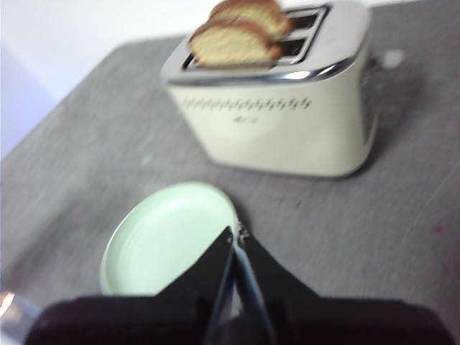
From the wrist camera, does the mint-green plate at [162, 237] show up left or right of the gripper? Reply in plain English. The side of the gripper that the mint-green plate at [162, 237] is on is the left.
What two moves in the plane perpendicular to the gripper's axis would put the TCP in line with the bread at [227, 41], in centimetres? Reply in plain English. To center the bread at [227, 41] on the tool axis, the gripper moves 0.8 cm left and 7.7 cm up.
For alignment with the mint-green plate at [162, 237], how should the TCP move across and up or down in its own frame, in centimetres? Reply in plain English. The in-plane displacement from the gripper axis to the mint-green plate at [162, 237] amounts to 10.6 cm left and 18.7 cm down.
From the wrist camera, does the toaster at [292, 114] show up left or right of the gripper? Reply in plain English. The side of the gripper that the toaster at [292, 114] is on is the right.
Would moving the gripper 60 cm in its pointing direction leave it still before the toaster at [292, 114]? No
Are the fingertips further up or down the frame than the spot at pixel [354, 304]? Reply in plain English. In the frame, the fingertips appear further up.
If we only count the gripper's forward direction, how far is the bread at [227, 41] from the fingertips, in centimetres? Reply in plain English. Counting only the direction the gripper points, the bread at [227, 41] is ahead of the jaw tips by 26.4 cm.
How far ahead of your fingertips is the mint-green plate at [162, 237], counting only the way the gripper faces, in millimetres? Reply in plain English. In the gripper's forward direction, the gap from the tips to the mint-green plate at [162, 237] measures 288 mm.
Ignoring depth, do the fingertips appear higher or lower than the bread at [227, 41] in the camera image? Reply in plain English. In the camera image, the fingertips appear lower than the bread at [227, 41].
